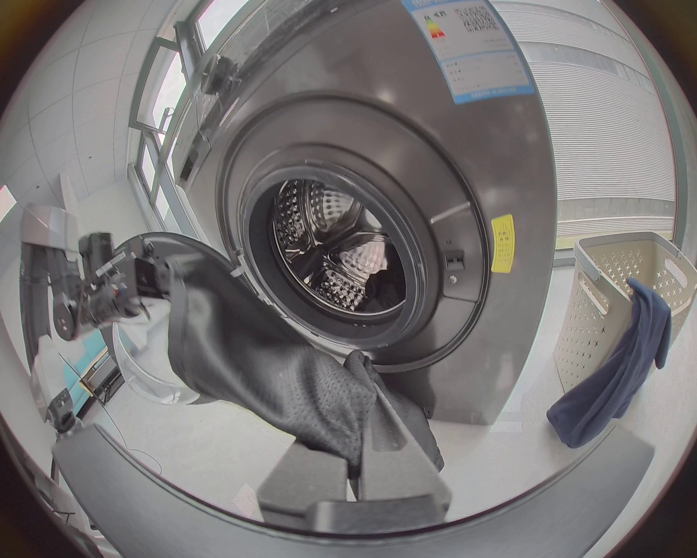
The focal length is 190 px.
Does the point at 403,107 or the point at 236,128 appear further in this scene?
the point at 236,128

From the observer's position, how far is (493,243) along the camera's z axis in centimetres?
14.0

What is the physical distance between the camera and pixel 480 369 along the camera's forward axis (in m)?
0.227

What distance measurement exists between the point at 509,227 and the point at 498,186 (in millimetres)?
36

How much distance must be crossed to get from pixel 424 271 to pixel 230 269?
0.366m

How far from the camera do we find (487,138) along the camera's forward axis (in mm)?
100

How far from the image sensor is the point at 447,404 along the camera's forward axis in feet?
1.053

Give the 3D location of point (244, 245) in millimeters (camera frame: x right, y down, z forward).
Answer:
(-200, -63, 327)

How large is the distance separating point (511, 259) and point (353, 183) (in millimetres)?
167

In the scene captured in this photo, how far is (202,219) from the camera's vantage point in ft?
1.157

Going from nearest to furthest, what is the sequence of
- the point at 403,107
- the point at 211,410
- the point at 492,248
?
the point at 403,107 → the point at 492,248 → the point at 211,410

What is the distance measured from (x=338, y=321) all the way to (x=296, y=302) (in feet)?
0.335

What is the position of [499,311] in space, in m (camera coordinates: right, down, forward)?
(0.164, 0.037, 0.170)

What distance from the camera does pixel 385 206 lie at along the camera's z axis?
0.175m

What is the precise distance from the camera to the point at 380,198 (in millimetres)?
173

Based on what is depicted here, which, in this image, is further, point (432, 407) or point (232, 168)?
point (432, 407)

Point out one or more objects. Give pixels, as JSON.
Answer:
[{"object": "garment", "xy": [276, 363]}]

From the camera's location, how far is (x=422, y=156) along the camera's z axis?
135 millimetres
